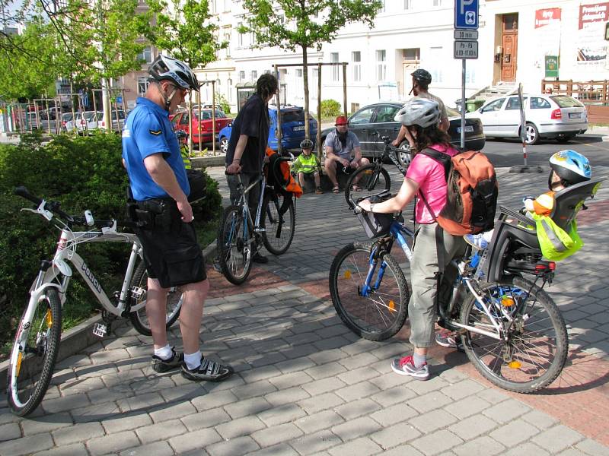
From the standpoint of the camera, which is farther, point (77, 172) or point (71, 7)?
point (71, 7)

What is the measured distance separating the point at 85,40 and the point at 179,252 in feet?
23.6

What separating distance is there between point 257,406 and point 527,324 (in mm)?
1778

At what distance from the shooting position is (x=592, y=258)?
6871 mm

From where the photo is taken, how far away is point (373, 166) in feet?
35.4

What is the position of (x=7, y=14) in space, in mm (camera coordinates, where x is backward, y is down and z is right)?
(-8680, -2921, -4053)

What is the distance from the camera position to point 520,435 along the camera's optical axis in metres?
3.57

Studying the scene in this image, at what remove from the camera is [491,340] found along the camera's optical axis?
4379 mm

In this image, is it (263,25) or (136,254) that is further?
(263,25)

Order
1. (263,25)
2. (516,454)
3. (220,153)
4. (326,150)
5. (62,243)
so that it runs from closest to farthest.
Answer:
1. (516,454)
2. (62,243)
3. (326,150)
4. (263,25)
5. (220,153)

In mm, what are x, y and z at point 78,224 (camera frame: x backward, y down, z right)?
(-4129, -22, -1464)

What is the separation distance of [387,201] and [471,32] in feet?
19.2

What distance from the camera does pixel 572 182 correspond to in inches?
153

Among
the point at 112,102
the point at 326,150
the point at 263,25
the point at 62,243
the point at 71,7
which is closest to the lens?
the point at 62,243

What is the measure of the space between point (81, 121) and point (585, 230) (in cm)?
2563

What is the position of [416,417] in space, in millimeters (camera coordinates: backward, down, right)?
(-3797, 1133, 670)

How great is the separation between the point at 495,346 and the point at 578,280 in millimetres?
2398

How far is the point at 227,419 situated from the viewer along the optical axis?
12.4 feet

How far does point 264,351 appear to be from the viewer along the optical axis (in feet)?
15.6

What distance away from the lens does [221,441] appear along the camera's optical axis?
3555 mm

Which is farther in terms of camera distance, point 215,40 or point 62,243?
point 215,40

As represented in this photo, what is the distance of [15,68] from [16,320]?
19.6 ft

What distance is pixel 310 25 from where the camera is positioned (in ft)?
48.2
